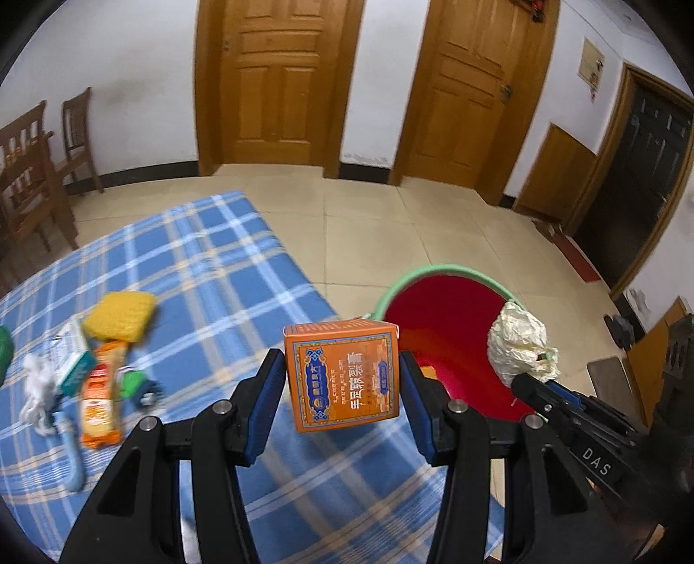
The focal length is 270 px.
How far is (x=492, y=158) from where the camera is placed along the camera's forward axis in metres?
1.752

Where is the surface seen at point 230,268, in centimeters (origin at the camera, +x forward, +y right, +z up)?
(27.3, -12.3, 2.0)

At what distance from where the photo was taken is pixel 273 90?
54.21 inches

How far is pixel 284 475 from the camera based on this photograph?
0.484ft

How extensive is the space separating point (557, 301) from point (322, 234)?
139.8 centimetres

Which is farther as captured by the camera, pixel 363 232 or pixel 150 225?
pixel 363 232

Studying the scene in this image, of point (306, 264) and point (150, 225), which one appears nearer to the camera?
point (150, 225)

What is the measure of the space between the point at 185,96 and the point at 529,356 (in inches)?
77.50

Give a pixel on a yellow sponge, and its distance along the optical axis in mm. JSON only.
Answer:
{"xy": [119, 314], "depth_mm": 184}

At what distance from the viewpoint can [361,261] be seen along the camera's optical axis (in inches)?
45.81

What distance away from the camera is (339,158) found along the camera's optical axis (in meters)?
1.600

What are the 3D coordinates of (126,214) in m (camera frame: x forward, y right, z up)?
(1.224, -1.376, 0.460)

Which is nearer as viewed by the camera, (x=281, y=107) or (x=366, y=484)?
(x=366, y=484)

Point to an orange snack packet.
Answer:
(101, 398)

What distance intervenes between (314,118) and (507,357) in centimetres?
187.8

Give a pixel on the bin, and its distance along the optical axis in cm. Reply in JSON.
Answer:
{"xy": [438, 313], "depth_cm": 40.2}

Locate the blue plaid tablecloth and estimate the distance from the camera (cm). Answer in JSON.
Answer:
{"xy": [208, 269], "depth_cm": 26.8}

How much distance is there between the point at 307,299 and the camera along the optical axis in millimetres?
258

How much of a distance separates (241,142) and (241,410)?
2.027 meters

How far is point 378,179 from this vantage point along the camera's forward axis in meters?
1.733

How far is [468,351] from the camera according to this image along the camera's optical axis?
427mm

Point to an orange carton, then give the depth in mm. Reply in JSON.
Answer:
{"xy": [342, 375], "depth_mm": 104}
